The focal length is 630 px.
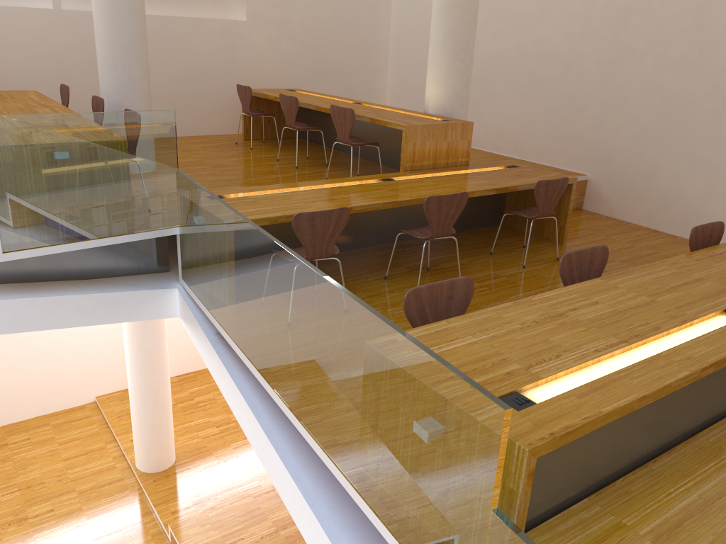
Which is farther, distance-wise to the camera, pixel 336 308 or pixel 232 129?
pixel 232 129

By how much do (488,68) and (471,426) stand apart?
6.67m

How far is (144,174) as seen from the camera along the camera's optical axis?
4.01 m

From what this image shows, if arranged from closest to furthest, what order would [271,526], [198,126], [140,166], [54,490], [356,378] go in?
[356,378]
[140,166]
[271,526]
[54,490]
[198,126]

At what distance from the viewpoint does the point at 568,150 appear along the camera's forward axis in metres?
6.87

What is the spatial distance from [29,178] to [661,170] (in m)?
5.39

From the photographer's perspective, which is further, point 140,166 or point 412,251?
point 412,251

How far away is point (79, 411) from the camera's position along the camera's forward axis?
800 centimetres

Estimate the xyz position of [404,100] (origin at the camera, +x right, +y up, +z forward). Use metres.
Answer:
(0.59, 2.46, 9.01)

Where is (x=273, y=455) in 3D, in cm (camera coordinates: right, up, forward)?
(-44, -89, 307)

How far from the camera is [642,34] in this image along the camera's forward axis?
5.98 meters

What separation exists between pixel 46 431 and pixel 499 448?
7417 mm

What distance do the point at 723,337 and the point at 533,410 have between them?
1072 mm

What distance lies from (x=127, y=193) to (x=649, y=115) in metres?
4.84

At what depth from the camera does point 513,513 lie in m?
1.82

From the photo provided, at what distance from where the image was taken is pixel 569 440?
1.85 metres

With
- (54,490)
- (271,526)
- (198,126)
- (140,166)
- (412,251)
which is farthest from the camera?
(198,126)

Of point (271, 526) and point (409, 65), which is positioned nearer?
point (271, 526)

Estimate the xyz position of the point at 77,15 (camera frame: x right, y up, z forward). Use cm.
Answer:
(-306, 275, 674)

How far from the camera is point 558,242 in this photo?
560 cm

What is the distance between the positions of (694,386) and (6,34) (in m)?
6.98

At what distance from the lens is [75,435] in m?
7.54

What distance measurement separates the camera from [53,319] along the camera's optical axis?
3.89 meters
